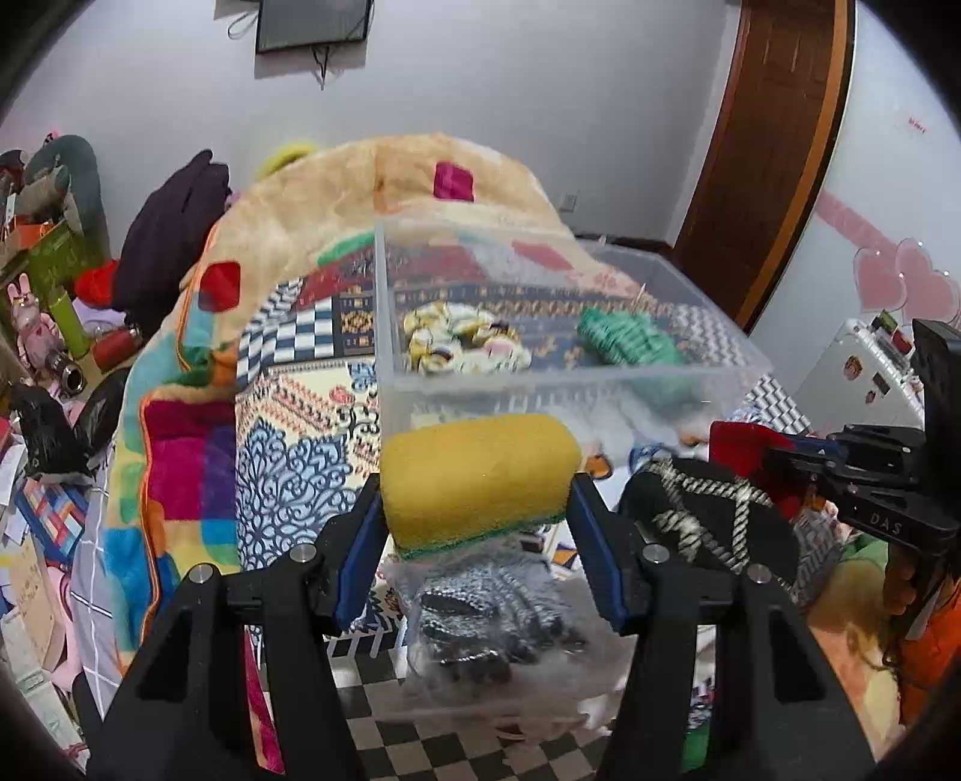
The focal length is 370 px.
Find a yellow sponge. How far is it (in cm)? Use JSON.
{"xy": [478, 472], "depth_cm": 10.0}
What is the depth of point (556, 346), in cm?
28.9
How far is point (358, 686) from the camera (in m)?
0.11
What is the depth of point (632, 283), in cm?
33.5
